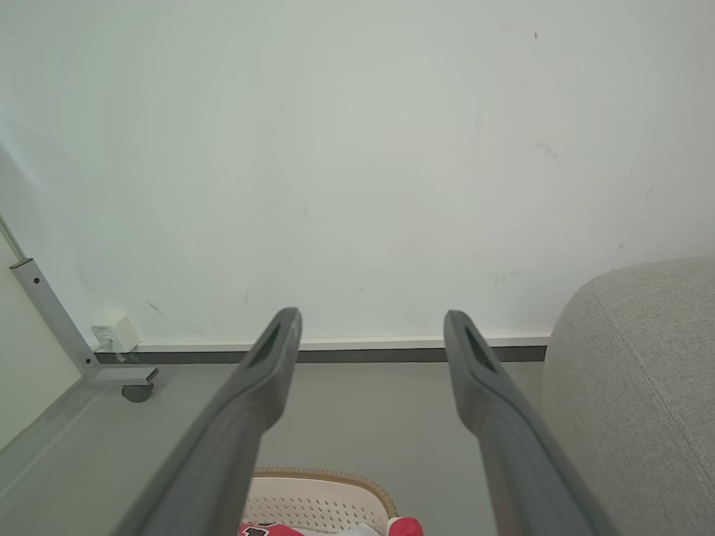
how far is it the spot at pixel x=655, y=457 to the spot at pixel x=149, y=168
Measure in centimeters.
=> 88.1 centimeters
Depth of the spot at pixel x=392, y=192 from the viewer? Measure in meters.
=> 0.663 meters
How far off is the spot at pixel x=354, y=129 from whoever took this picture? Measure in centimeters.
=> 62.9 centimeters
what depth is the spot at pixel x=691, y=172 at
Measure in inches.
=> 21.0 inches
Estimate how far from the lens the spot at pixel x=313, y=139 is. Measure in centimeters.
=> 65.3 centimeters
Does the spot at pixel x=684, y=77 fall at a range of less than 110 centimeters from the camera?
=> yes
